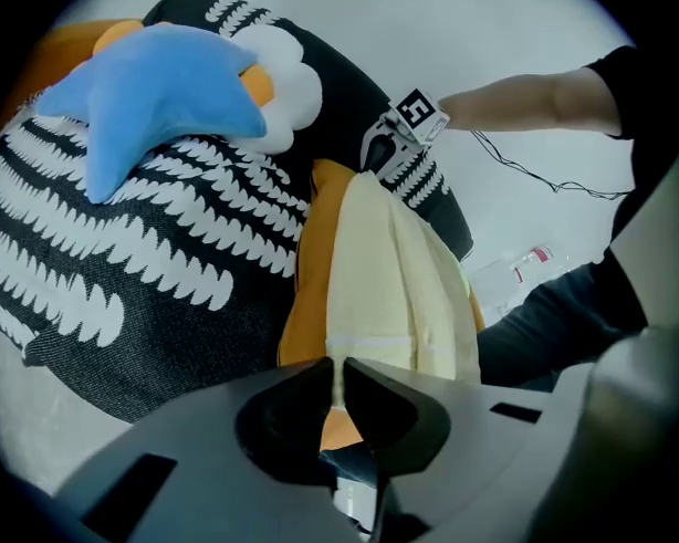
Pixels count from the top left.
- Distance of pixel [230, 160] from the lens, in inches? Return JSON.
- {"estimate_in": 8.4}
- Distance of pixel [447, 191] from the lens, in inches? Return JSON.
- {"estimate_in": 21.2}
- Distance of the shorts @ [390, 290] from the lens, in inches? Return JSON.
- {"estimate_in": 6.6}
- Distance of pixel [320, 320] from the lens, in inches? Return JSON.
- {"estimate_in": 5.9}
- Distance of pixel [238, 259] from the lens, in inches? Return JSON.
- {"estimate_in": 6.6}
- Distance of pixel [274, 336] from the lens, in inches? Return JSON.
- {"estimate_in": 6.5}
